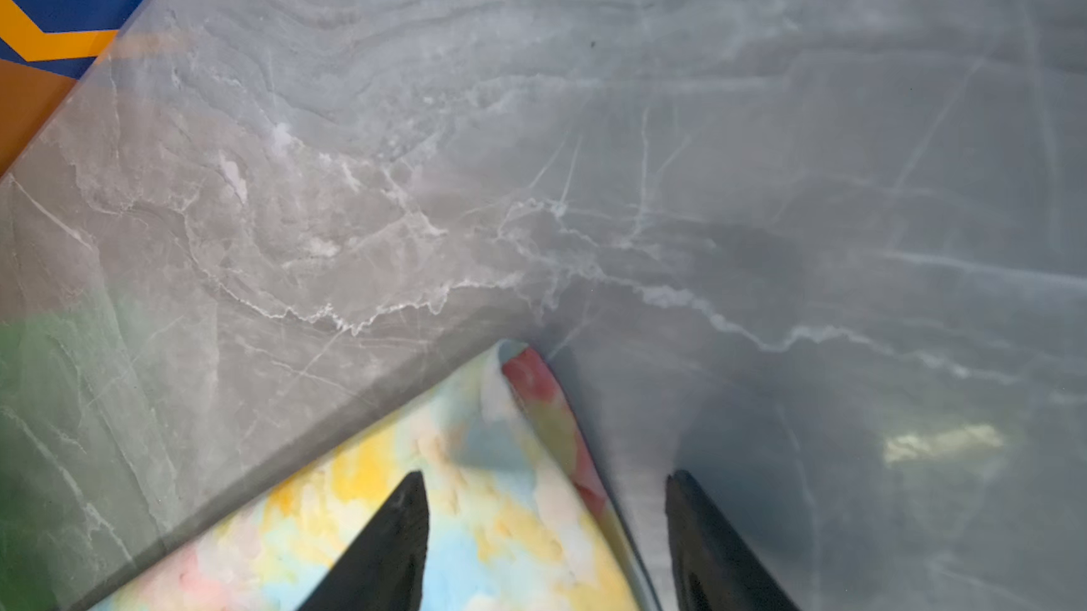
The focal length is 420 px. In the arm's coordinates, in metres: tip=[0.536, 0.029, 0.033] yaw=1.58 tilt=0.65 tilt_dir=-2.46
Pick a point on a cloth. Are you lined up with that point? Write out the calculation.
Cloth: at (533, 571)
Going straight down, the gripper lands at: (551, 482)
Gap right in the image ~ -0.007 m
Gap up in the image ~ -0.024 m
Image right, in the arm's axes = (cos(yaw), sin(yaw)) = (cos(1.58), sin(1.58)) = (-0.009, 1.000)
Image up, in the arm's axes = (-sin(yaw), cos(yaw)) = (-1.000, -0.009)
Move = gap right * image right + gap up * image up = -0.007 * (-0.009, 1.000) + (-0.024) * (-1.000, -0.009) = (0.024, -0.007) m
Goal = tip + move = (0.536, 0.029) + (0.024, -0.007) = (0.560, 0.022) m
Length of the move = sqrt(0.024**2 + (-0.007)**2) = 0.025 m
Lined up (within 0.02 m)? 0.025 >= 0.02, so no
